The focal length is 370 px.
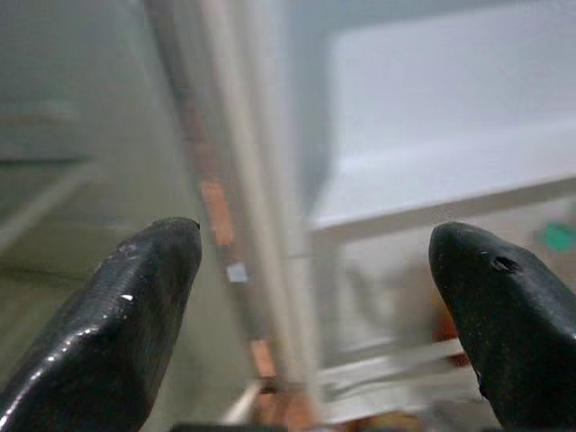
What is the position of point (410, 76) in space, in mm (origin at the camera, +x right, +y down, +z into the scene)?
(93, -110, 281)

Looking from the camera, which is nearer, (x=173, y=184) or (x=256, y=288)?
(x=173, y=184)

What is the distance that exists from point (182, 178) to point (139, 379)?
12.14 inches

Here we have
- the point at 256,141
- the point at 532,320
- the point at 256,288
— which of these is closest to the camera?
the point at 532,320

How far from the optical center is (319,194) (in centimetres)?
33.6

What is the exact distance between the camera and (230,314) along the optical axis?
1.581ft

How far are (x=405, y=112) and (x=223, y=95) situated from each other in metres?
0.15

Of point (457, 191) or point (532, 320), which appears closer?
point (532, 320)

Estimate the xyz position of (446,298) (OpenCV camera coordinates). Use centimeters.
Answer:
(4.0, 2.1, 9.3)

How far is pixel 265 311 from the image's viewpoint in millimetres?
472

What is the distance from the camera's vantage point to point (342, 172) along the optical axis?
32.4 cm

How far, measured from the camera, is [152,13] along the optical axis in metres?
0.27

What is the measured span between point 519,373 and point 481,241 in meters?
0.03

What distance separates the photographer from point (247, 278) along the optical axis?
436 mm

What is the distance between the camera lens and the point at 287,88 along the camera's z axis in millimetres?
282

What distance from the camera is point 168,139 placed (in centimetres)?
33.0

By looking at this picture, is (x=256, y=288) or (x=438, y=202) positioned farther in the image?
(x=256, y=288)

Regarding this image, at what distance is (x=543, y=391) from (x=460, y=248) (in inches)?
1.27

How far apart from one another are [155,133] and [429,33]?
242 millimetres

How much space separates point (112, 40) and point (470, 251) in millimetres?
308

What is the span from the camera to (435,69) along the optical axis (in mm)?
281

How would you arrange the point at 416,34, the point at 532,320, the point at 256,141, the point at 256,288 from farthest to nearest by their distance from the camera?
1. the point at 256,288
2. the point at 256,141
3. the point at 416,34
4. the point at 532,320

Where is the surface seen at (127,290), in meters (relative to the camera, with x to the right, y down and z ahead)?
(-0.028, 0.013, 0.062)
